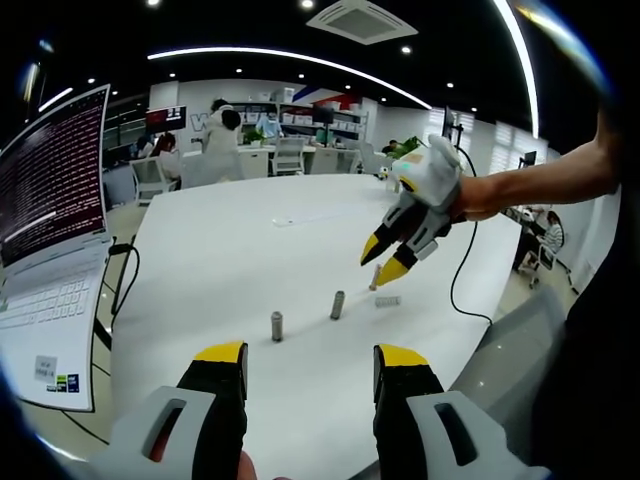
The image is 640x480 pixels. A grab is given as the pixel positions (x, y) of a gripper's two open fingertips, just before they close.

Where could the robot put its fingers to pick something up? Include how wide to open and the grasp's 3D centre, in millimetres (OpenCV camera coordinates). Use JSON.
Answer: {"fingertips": [[327, 303], [347, 311]], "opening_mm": 36, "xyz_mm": [36, 93, 329]}

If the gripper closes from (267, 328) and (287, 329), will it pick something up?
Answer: Yes

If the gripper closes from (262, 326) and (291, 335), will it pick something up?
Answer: Yes

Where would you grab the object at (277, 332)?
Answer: [[270, 317], [284, 340]]

